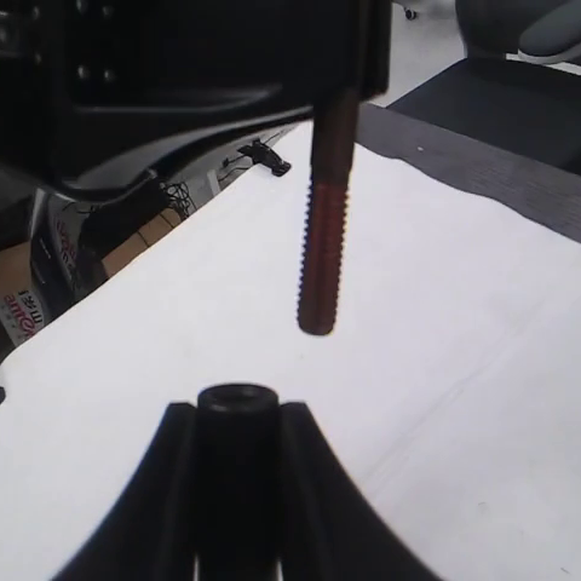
(1) From end to end, how long is the bolt at pixel (322, 229)? Give it in metres. Reply in plain English.
Solution: Taking its longest dimension, the bolt at pixel (322, 229) measures about 0.042 metres.
(2) Measure how far the bolt at pixel (322, 229) and the black sleeve at pixel (239, 402) are from each other. Give it in metres. Reply in plain English.
Solution: The distance separating the bolt at pixel (322, 229) and the black sleeve at pixel (239, 402) is roughly 0.033 metres.
